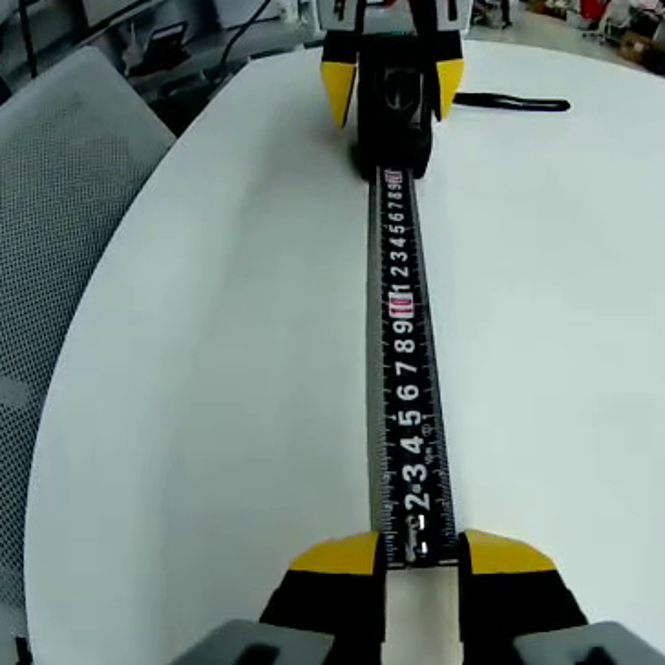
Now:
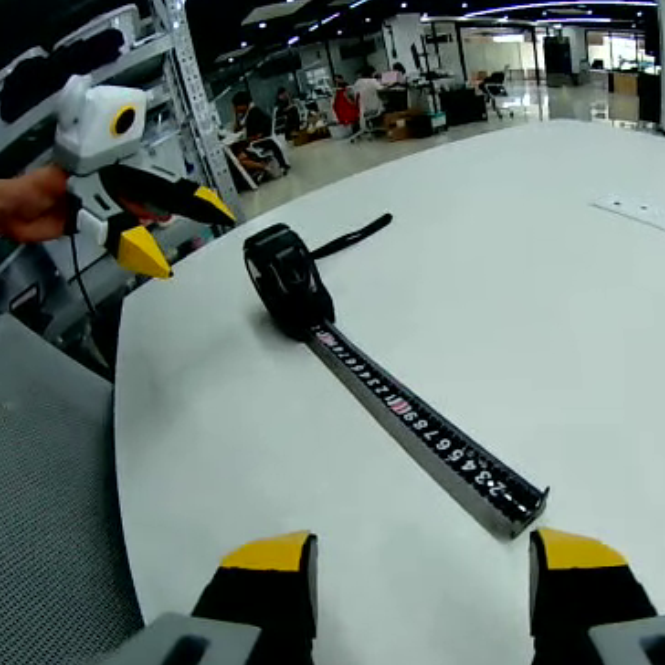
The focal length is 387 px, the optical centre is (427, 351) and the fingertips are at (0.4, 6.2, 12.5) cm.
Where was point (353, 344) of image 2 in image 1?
[417, 210]
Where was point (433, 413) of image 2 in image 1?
[429, 342]
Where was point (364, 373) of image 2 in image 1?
[398, 242]
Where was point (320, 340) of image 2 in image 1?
[384, 186]
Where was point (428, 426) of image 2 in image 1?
[410, 352]
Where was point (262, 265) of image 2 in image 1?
[368, 70]
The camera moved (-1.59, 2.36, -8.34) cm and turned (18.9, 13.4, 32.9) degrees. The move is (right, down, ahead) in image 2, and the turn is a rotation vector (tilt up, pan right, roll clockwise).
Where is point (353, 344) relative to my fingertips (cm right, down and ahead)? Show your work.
Same point in image 1: (417, 210)
Lens distortion: small
Without the rotation = (417, 210) rotated by (-18.9, -13.4, -32.9) degrees = (291, 387)
Parallax in x = 291 - 353 = -62 px
Pixels from centre = 291 - 427 = -136 px
Depth = (focal length · move right - pixels from centre · move ahead) / parallax = (387 · (-1.59) - (-136) · (-8.34)) / (-62) = (-615.33 - 1134.24) / (-62) = -1749.57 / (-62) = 28.2 cm
Right of the camera = (x - centre x) · depth / focal length = (353 - 427) · 28.2 / 387 = -5.4 cm
Down from the camera = (y - centre y) · depth / focal length = (344 - 351) · 28.2 / 387 = -0.5 cm
Offset = (right, down, depth) - fingertips = (-5.4, -0.5, 28.2) - (0.4, 6.2, 12.5) = (-5.8, -6.7, 15.7) cm
Between the fingers? no
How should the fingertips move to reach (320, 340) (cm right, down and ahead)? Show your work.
Same point in image 1: (384, 186)
Lens distortion: small
Without the rotation = (384, 186) rotated by (-18.9, -13.4, -32.9) degrees = (249, 385)
Parallax in x = 249 - 320 = -71 px
Pixels from centre = 249 - 427 = -178 px
Depth = (focal length · move right - pixels from centre · move ahead) / parallax = (387 · (-1.59) - (-178) · (-8.34)) / (-71) = (-615.33 - 1484.52) / (-71) = -2099.85 / (-71) = 29.6 cm
Right of the camera ≈ -8.4 cm
Down from the camera ≈ -0.9 cm
Offset = (right, down, depth) - fingertips = (-8.4, -0.9, 29.6) - (0.4, 6.2, 12.5) = (-8.8, -7.1, 17.1) cm
Between the fingers? no
